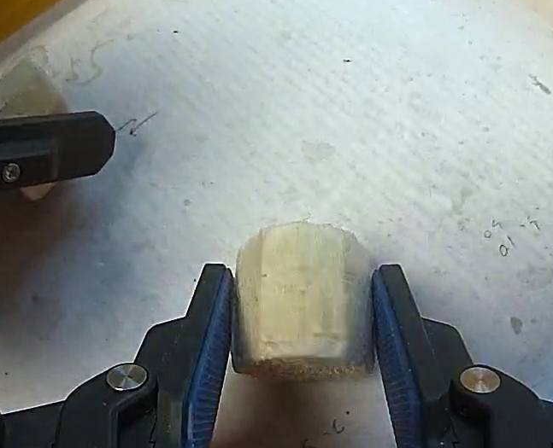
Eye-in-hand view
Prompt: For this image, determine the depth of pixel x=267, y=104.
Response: Looks like 16.4 centimetres.

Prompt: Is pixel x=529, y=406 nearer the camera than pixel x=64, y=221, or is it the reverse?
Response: Pixel x=529, y=406, I think.

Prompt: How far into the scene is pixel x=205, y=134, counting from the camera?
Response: Looks like 16.3 centimetres.

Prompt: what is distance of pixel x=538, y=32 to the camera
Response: I'd say 16.4 centimetres.

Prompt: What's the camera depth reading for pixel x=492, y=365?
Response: Its depth is about 12.5 centimetres.

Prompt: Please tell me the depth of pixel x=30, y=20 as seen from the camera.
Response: I'd estimate 18.3 centimetres.

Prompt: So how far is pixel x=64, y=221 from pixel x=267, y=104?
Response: It's about 7.5 centimetres.

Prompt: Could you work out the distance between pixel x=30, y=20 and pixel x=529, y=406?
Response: It's about 20.8 centimetres.

